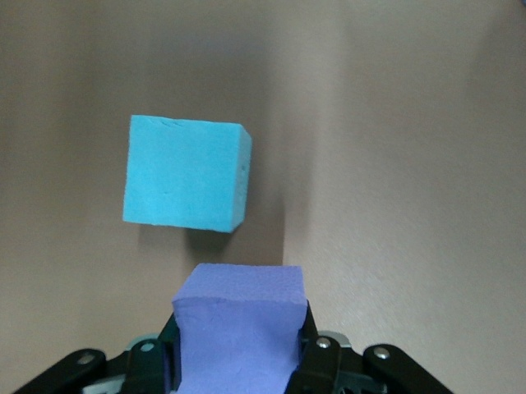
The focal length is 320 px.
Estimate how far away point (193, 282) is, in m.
0.147
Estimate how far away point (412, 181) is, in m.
0.222
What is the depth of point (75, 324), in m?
0.245
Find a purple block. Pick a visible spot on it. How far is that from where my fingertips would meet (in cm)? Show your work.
Where the fingertips would meet: pixel (243, 313), depth: about 16.4 cm
Purple block: pixel (240, 313), depth: about 13.3 cm
Forward = object depth - fingertip depth = 13.3 - 16.4 = -3.1 cm
Right of the fingertips: about 0.1 cm
Down from the fingertips: about -1.1 cm
Straight-line distance = sqrt(forward^2 + right^2 + down^2) = sqrt((-3.1)^2 + 0.1^2 + (-1.1)^2) = 3.3 cm
